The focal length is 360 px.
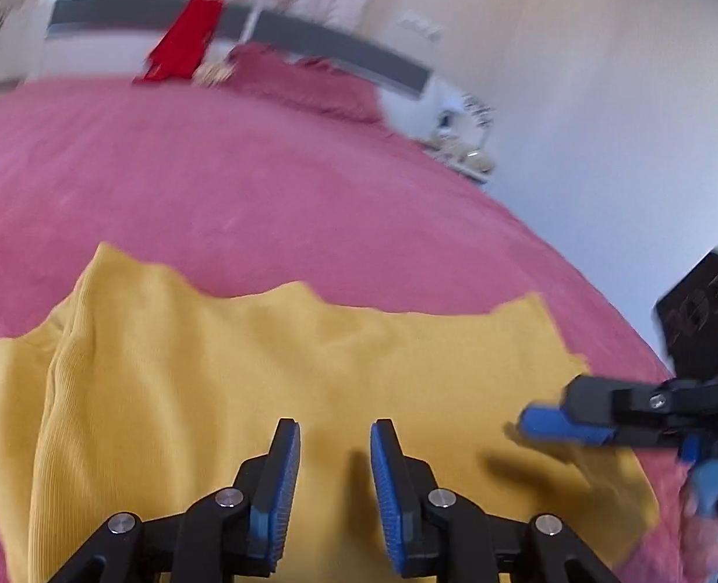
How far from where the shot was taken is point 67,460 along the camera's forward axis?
0.072 metres

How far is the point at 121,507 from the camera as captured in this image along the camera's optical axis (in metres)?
0.076

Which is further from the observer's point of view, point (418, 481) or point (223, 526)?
point (418, 481)

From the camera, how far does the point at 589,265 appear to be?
3.636ft

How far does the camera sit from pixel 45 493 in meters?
0.060

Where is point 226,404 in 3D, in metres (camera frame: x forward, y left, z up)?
(0.129, 0.052, -0.044)

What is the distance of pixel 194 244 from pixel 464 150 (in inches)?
56.91

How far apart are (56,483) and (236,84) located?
114.2cm

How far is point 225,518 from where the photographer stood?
0.188ft

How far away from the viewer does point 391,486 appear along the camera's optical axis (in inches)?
2.96

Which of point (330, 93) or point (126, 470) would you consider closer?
point (126, 470)

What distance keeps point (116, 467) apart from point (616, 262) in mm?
1362

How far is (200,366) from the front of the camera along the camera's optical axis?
0.137 metres

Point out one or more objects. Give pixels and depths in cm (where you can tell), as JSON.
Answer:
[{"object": "bedside table", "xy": [463, 168]}, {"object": "pink bed cover", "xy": [226, 190]}, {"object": "yellow ribbed garment", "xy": [237, 394], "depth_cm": 13.6}, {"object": "red cloth", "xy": [185, 39]}, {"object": "grey headboard", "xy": [342, 45]}]

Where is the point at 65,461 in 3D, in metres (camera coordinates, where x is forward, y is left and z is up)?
(0.072, 0.089, -0.049)

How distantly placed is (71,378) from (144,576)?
8.3cm

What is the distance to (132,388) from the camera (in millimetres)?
111
